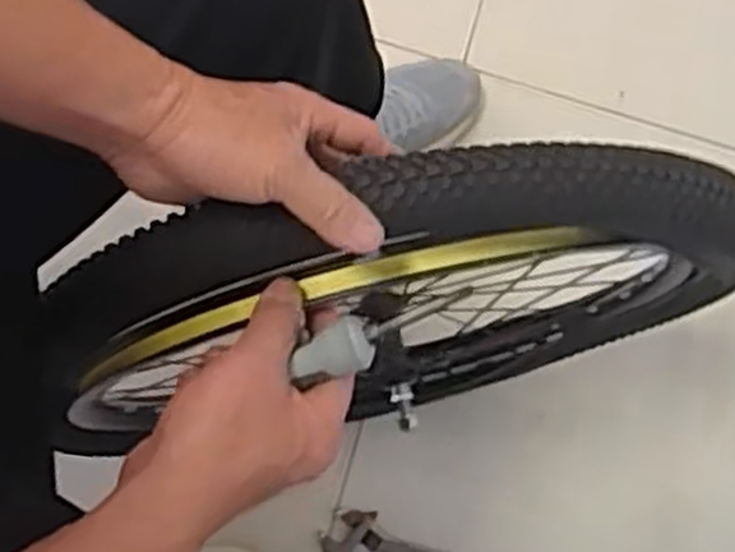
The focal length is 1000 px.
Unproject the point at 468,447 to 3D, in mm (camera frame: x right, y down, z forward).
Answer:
(96, 161, 980)

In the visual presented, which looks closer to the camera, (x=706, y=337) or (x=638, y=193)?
(x=638, y=193)

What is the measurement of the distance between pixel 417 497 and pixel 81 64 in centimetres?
63.8

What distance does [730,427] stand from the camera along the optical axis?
101.9 centimetres

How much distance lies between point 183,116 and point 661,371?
69.3 centimetres

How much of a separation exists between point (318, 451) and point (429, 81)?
585 millimetres

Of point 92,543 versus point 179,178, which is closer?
point 92,543

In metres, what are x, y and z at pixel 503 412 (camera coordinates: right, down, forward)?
(0.131, 0.129, 0.991)

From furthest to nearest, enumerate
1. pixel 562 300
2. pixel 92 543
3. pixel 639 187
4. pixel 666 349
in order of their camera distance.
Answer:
pixel 666 349 → pixel 562 300 → pixel 639 187 → pixel 92 543

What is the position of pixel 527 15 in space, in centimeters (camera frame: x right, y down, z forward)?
(17.6, -28.5, 108.0)

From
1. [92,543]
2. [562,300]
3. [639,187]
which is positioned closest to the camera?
[92,543]

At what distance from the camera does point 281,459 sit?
1.536 ft

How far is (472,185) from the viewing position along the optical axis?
1.658ft

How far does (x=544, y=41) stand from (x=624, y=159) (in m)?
0.572

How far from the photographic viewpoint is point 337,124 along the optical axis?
0.524 m

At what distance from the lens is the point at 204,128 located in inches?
18.38

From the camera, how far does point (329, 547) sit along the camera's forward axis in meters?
0.943

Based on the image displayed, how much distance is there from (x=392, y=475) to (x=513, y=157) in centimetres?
51.6

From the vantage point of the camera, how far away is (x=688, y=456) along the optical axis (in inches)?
40.05

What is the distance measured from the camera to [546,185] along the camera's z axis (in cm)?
51.3

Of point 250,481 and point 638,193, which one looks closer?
point 250,481

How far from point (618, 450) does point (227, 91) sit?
66.2cm

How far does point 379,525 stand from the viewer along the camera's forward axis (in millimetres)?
954
